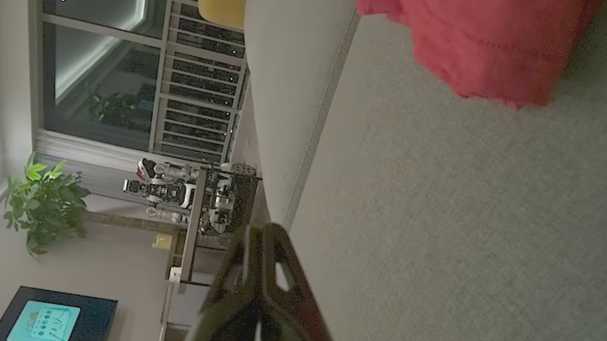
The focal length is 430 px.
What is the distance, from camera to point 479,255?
21.1 cm

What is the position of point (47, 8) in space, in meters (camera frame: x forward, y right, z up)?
(3.690, -2.304, 1.475)

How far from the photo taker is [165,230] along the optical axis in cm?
374.7

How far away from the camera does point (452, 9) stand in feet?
0.611

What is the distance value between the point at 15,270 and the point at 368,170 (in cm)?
370.4

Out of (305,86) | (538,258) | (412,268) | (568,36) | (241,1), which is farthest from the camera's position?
(241,1)

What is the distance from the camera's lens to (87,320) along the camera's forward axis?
2.834 m

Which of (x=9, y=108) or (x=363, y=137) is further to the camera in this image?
(x=9, y=108)

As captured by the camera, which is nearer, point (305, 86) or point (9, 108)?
point (305, 86)

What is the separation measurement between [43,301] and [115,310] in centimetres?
51.3

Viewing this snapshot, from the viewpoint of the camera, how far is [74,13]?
3751mm

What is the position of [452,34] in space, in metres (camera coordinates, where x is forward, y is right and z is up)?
(0.189, 0.061, 0.057)

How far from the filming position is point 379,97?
1.136 ft

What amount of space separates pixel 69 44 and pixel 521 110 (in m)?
4.481

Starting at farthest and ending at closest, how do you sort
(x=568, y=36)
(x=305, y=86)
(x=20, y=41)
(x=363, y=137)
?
(x=20, y=41) → (x=305, y=86) → (x=363, y=137) → (x=568, y=36)

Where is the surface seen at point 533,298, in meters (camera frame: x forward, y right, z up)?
(0.181, 0.094, -0.053)

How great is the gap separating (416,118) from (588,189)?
0.126m

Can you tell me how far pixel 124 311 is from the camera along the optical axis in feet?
10.107

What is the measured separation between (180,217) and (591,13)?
3351 mm

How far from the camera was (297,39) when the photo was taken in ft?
2.758

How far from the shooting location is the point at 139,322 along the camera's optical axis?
9.962 feet

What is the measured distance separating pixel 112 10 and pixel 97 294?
2.524 m
